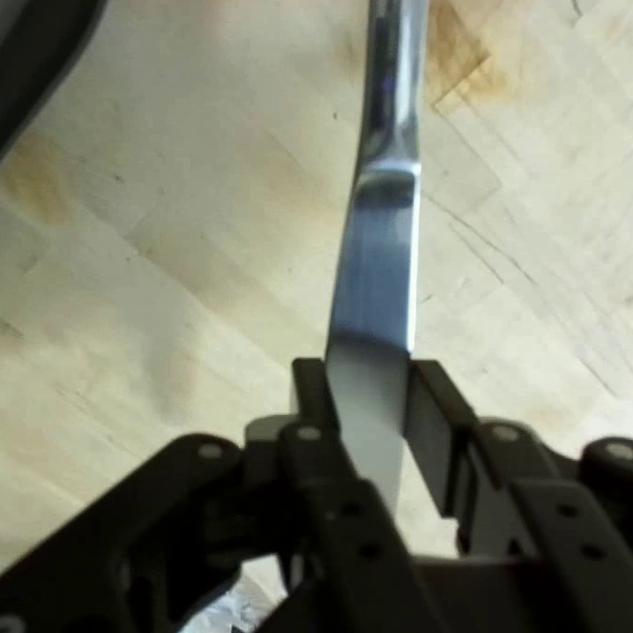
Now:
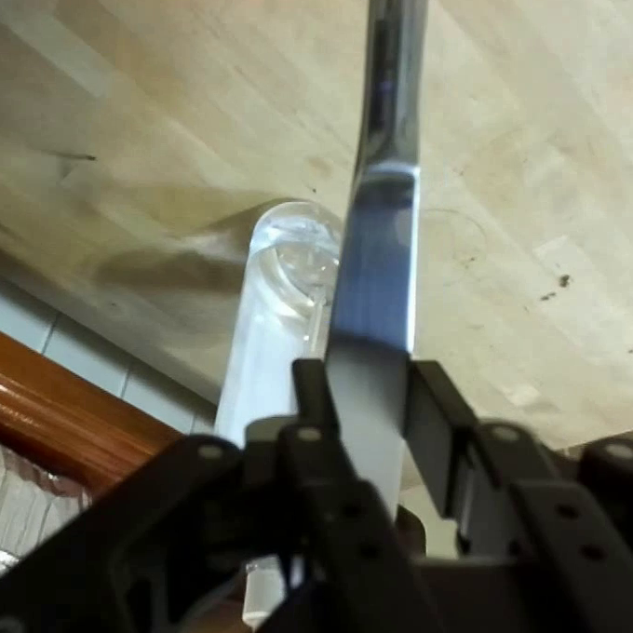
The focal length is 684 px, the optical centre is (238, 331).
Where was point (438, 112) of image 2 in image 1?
hidden
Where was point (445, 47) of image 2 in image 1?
hidden
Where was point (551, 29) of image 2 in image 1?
hidden
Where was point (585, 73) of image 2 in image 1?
hidden
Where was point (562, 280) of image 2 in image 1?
hidden
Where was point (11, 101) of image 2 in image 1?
out of view
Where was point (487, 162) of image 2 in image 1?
hidden
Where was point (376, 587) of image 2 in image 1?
on the gripper
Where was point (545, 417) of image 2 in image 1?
out of view
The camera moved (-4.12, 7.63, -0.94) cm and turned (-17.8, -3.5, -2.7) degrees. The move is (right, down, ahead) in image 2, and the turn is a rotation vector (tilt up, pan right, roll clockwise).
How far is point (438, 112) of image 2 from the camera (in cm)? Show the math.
In image 1: hidden, so can't triangulate
Depth by eye ≈ 34.2 cm
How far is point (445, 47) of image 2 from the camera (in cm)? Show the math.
In image 1: hidden, so can't triangulate
Depth by eye ≈ 31.5 cm
